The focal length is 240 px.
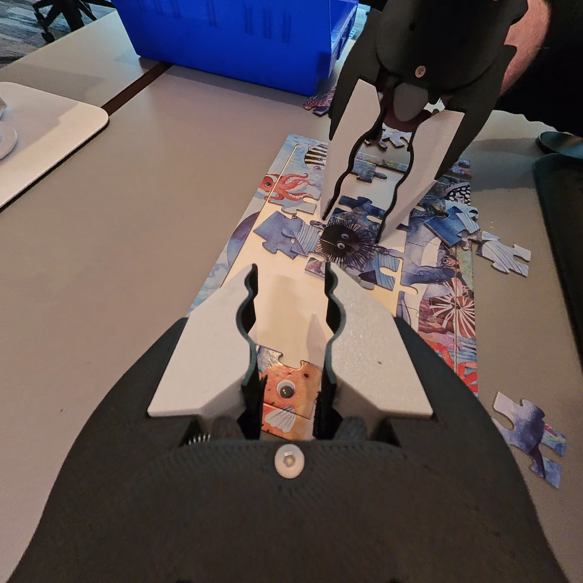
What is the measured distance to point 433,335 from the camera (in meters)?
0.190

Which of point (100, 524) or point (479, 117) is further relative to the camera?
point (479, 117)

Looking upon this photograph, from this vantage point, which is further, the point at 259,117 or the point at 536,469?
the point at 259,117

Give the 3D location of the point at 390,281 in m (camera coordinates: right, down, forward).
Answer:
(0.085, -0.009, 0.210)

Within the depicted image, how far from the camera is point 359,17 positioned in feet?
5.533

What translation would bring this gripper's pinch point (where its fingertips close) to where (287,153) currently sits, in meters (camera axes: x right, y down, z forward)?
(-0.005, -0.141, 0.127)

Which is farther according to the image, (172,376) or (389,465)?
(172,376)

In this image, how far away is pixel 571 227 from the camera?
23.7cm

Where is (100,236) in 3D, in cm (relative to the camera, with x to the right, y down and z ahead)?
(-16.2, -4.7, 20.8)

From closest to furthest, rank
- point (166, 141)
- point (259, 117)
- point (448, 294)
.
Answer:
point (448, 294) → point (166, 141) → point (259, 117)

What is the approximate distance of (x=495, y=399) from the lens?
17.2cm

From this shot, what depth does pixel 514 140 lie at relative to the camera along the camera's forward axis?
33.0 centimetres

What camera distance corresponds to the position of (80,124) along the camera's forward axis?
0.269 m

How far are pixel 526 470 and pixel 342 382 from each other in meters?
0.180

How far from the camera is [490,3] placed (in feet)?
0.431

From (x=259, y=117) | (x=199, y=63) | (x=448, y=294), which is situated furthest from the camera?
(x=199, y=63)

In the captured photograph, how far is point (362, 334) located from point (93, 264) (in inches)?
8.55

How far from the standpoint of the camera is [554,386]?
0.589ft

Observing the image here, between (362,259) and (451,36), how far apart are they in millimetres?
145

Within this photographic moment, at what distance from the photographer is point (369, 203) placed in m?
0.252

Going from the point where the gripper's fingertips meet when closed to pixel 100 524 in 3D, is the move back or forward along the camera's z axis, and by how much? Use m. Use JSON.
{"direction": "back", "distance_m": 0.110}

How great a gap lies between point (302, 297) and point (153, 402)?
14.2cm

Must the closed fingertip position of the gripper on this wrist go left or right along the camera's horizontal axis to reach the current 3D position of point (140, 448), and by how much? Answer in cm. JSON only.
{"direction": "left", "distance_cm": 3.4}

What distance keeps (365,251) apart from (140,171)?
23.8 centimetres

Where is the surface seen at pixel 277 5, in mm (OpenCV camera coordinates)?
(-15, -310, 265)

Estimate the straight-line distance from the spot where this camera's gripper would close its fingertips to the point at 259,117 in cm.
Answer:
26.0

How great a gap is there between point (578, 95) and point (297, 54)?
0.285 m
